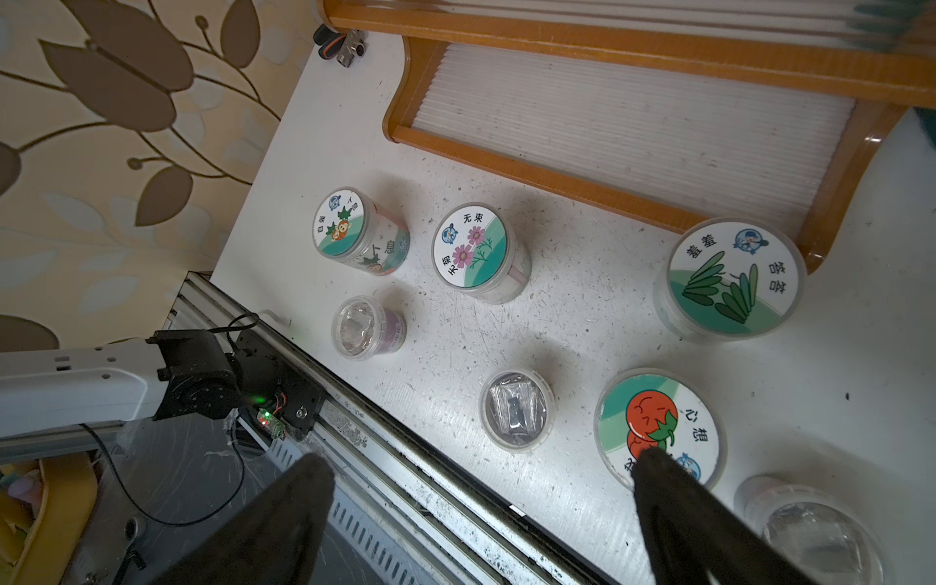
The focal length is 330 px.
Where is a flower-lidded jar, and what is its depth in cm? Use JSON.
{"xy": [471, 247], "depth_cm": 31.2}
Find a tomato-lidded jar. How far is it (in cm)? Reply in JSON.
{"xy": [658, 426], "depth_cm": 22.9}
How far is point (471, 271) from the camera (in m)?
0.308
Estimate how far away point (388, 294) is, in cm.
44.6
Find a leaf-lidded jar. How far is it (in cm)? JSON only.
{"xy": [734, 273], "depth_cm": 23.1}
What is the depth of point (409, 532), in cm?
36.9
